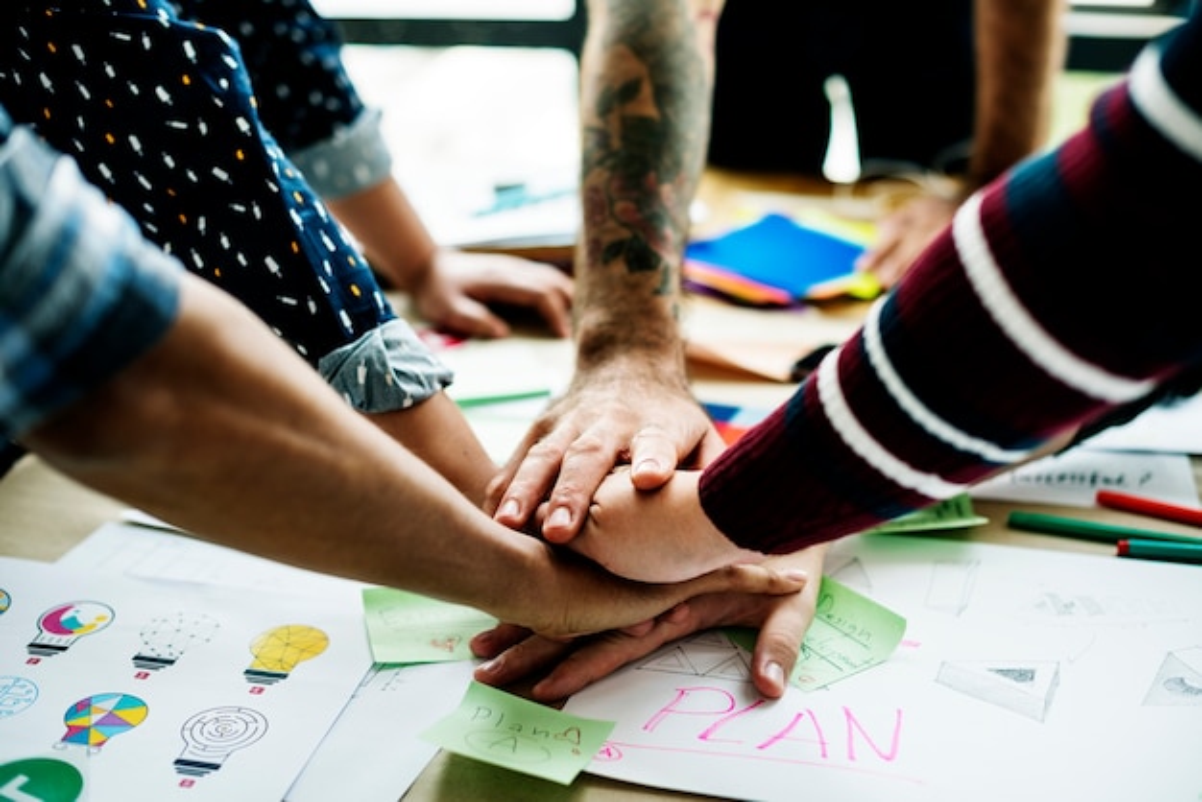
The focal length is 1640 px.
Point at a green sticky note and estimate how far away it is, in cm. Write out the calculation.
Pixel: (519, 735)
Endpoints: (436, 722), (600, 749)
Apparent span = sqrt((600 - 436)**2 + (749 - 722)**2) = 166 px
Real span ~ 8.3 cm
Depth = focal length * real span / apparent span = 1640 * 8.3 / 166 = 82.0 cm
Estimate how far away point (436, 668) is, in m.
0.873
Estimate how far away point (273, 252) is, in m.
0.920
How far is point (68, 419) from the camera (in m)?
0.664
